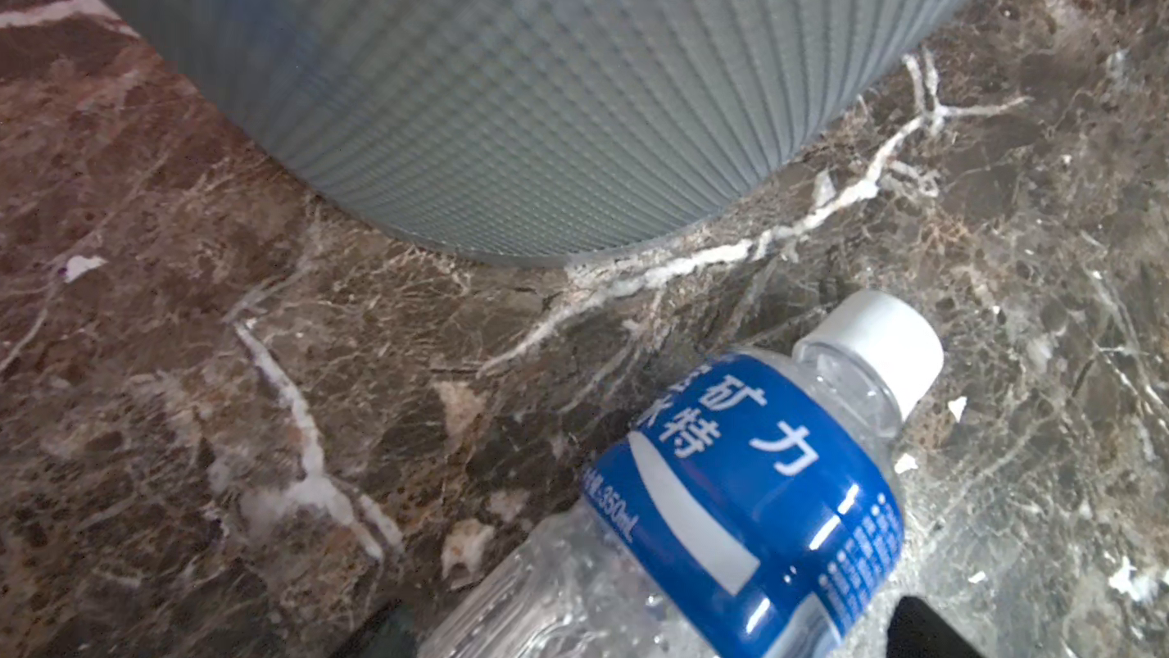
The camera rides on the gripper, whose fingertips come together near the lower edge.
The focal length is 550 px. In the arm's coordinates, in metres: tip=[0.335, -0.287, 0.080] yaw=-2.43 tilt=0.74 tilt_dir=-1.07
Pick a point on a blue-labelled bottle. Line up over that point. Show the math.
Blue-labelled bottle: at (753, 597)
Spot straight below the gripper: (598, 564)
Error right in the picture ≈ 0.021 m
Error up in the picture ≈ 0.003 m
Picture right, in the arm's axes = (cos(yaw), sin(yaw)) = (cos(-2.43), sin(-2.43)) = (-0.757, -0.653)
Picture up, in the arm's axes = (-sin(yaw), cos(yaw)) = (0.653, -0.757)
Move = error right × picture right + error up × picture up = 0.021 × (-0.757, -0.653) + 0.003 × (0.653, -0.757) = (-0.014, -0.016) m
Target = tip + move = (0.335, -0.287) + (-0.014, -0.016) = (0.321, -0.303) m
Distance to move = √((-0.014)² + (-0.016)²) = 0.021 m
Lined up before the move (within 0.02 m)? 0.021 ≥ 0.02, so no
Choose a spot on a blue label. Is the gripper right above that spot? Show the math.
Blue label: at (741, 495)
Spot straight below the gripper: (598, 564)
Error right in the picture ≈ 0.020 m
Error up in the picture ≈ 0.020 m
Picture right, in the arm's axes = (cos(yaw), sin(yaw)) = (cos(-2.43), sin(-2.43)) = (-0.757, -0.653)
Picture up, in the arm's axes = (-sin(yaw), cos(yaw)) = (0.653, -0.757)
Move = error right × picture right + error up × picture up = 0.020 × (-0.757, -0.653) + 0.020 × (0.653, -0.757) = (-0.002, -0.028) m
Target = tip + move = (0.335, -0.287) + (-0.002, -0.028) = (0.333, -0.315) m
Distance to move = √((-0.002)² + (-0.028)²) = 0.028 m
Lined up (within 0.02 m)? 0.028 ≥ 0.02, so no
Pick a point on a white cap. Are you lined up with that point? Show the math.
White cap: at (872, 327)
Spot straight below the gripper: (598, 564)
Error right in the picture ≈ 0.063 m
Error up in the picture ≈ 0.056 m
Picture right, in the arm's axes = (cos(yaw), sin(yaw)) = (cos(-2.43), sin(-2.43)) = (-0.757, -0.653)
Picture up, in the arm's axes = (-sin(yaw), cos(yaw)) = (0.653, -0.757)
Move = error right × picture right + error up × picture up = 0.063 × (-0.757, -0.653) + 0.056 × (0.653, -0.757) = (-0.011, -0.084) m
Target = tip + move = (0.335, -0.287) + (-0.011, -0.084) = (0.324, -0.371) m
Distance to move = √((-0.011)² + (-0.084)²) = 0.085 m
Lined up (within 0.02 m)? 0.085 ≥ 0.02, so no
